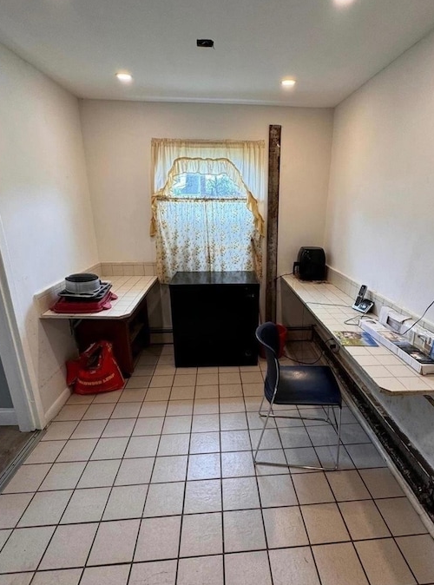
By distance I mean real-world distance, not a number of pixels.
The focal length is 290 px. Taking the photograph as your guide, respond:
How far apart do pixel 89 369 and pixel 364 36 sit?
9.56 feet

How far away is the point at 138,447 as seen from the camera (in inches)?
74.7

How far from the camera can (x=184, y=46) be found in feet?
5.77

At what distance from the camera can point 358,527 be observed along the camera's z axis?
4.41 feet

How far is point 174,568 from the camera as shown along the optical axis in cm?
124

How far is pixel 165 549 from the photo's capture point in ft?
4.31

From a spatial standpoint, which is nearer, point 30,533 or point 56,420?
point 30,533

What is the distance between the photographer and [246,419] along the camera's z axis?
2101 mm

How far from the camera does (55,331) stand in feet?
7.74

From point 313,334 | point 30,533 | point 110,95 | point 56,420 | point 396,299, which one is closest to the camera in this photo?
point 30,533

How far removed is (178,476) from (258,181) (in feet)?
8.41

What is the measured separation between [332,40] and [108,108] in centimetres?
204

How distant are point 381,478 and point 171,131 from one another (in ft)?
10.4

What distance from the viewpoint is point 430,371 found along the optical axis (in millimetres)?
1223

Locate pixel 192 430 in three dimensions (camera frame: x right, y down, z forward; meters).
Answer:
(-0.16, 0.95, 2.02)

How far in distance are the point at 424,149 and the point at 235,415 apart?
206 cm

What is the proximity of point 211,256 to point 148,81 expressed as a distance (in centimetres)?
154

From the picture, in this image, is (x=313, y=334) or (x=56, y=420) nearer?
(x=56, y=420)

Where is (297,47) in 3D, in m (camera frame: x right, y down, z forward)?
(0.48, -1.45, 1.70)

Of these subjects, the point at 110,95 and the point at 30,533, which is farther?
the point at 110,95

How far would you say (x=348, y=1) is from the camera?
129 centimetres

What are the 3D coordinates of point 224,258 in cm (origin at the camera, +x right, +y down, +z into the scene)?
(9, -36, 306)

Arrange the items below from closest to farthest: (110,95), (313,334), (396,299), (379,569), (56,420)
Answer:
(379,569) < (396,299) < (56,420) < (110,95) < (313,334)
